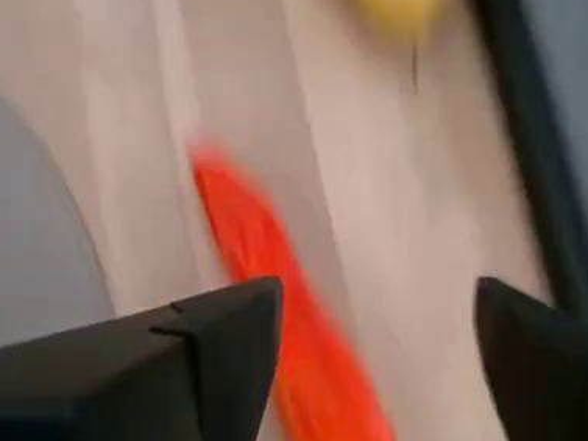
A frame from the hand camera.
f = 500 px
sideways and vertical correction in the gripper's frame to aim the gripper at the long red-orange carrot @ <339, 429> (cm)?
It's 0.4 cm to the left and 6.5 cm down in the gripper's frame.
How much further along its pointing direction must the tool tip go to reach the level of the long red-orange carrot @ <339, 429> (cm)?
Looks like 3.6 cm.
